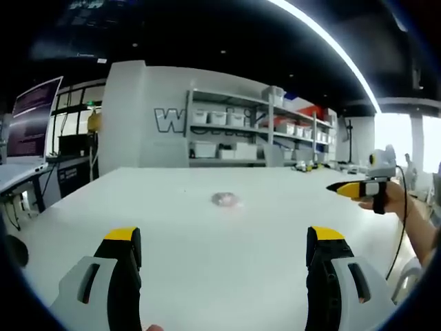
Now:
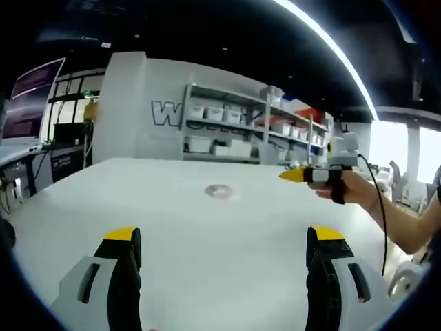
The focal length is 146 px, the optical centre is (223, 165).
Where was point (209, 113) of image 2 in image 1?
[212, 117]
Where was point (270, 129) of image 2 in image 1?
[274, 129]
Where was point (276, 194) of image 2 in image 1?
[282, 198]
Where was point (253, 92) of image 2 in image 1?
[255, 94]
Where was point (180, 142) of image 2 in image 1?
[186, 148]
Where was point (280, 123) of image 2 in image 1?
[284, 123]
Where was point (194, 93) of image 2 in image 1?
[196, 98]
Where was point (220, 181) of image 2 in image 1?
[225, 188]
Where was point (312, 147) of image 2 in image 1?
[317, 144]
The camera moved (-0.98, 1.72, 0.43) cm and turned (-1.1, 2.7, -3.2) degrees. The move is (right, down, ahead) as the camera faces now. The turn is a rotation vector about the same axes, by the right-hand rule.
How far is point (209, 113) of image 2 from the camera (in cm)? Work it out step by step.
Match in image 1: (212, 117)
Lens distortion: small
With the camera's turn undone = (212, 117) rotated by (1.1, -2.7, 3.2) degrees = (208, 113)
Parallax in x = 208 − 209 = -1 px, too small to triangulate
Depth by eye ≈ 237.1 cm
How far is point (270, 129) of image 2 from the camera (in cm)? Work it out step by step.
Match in image 1: (274, 129)
Lens distortion: small
With the camera's turn undone = (274, 129) rotated by (1.1, -2.7, 3.2) degrees = (269, 129)
Parallax in x = 269 − 270 = -1 px, too small to triangulate
Depth by eye ≈ 317.5 cm
